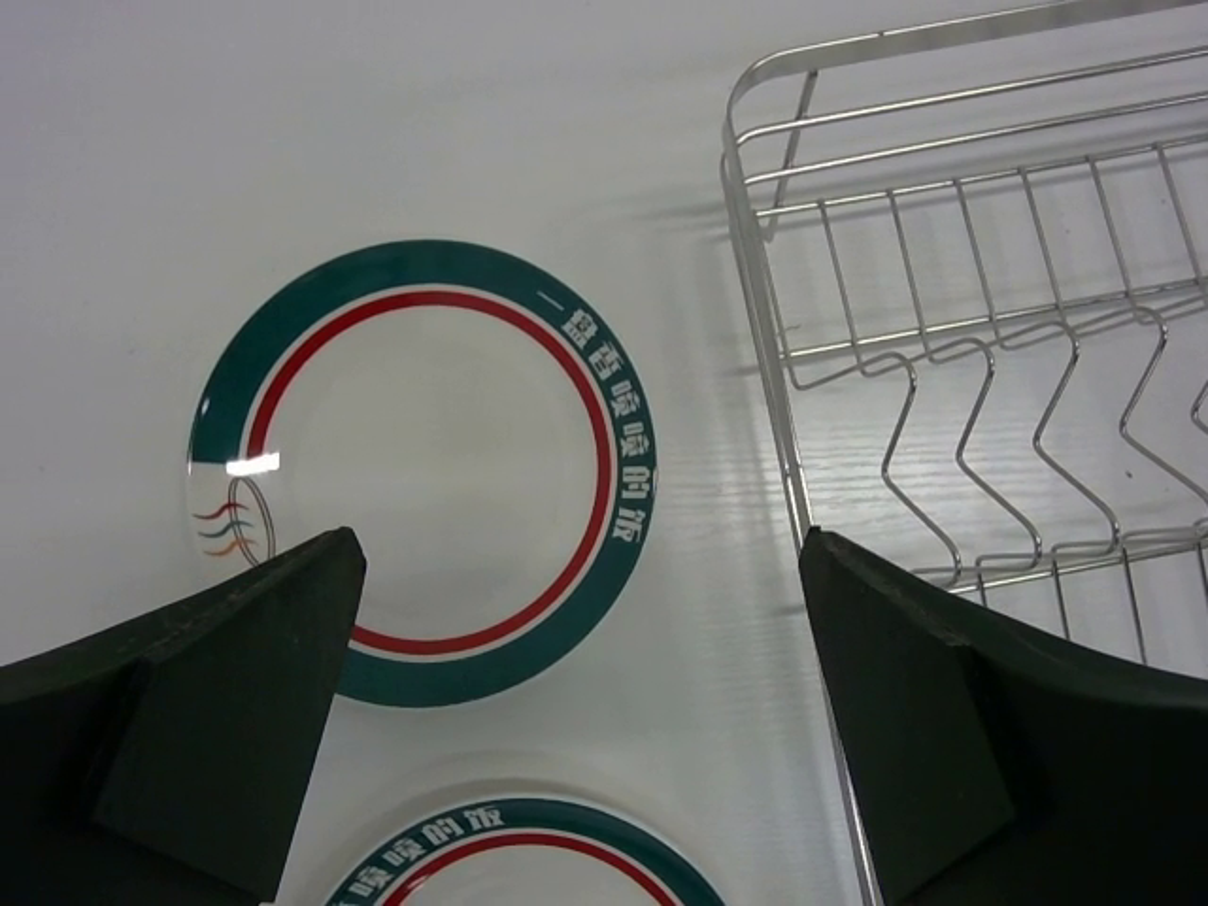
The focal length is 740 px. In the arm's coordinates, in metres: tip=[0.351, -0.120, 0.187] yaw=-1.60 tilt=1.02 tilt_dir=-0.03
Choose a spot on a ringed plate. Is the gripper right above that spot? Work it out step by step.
Ringed plate: pixel (435, 472)
Where the gripper would land: (592, 555)
Error right in the image ≈ -0.069 m
Error up in the image ≈ 0.036 m
Image right, in the arm's axes = (cos(yaw), sin(yaw)) = (cos(-1.60), sin(-1.60)) = (-0.029, -1.000)
Image up, in the arm's axes = (-sin(yaw), cos(yaw)) = (1.000, -0.029)
Move = error right × image right + error up × image up = -0.069 × (-0.029, -1.000) + 0.036 × (1.000, -0.029) = (0.038, 0.068) m
New position = tip + move = (0.351, -0.120) + (0.038, 0.068) = (0.389, -0.052) m
Length of the move = √(0.038² + 0.068²) = 0.078 m
Lined up (within 0.02 m)? 0.078 ≥ 0.02, so no
